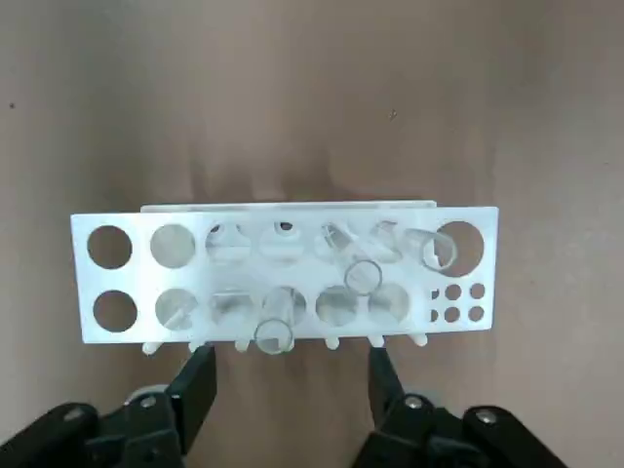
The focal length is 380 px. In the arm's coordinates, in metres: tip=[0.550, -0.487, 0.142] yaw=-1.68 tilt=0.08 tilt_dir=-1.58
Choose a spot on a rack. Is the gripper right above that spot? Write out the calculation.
Rack: pixel (282, 274)
Spot straight below the gripper: (293, 334)
Error right in the picture ≈ -0.005 m
Error up in the picture ≈ 0.028 m
Picture right, in the arm's axes = (cos(yaw), sin(yaw)) = (cos(-1.68), sin(-1.68)) = (-0.109, -0.994)
Picture up, in the arm's axes = (-sin(yaw), cos(yaw)) = (0.994, -0.109)
Move = error right × picture right + error up × picture up = -0.005 × (-0.109, -0.994) + 0.028 × (0.994, -0.109) = (0.028, 0.002) m
Target = tip + move = (0.550, -0.487) + (0.028, 0.002) = (0.578, -0.485) m
Distance to move = √(0.028² + 0.002²) = 0.028 m
Lined up (within 0.02 m)? 0.028 ≥ 0.02, so no
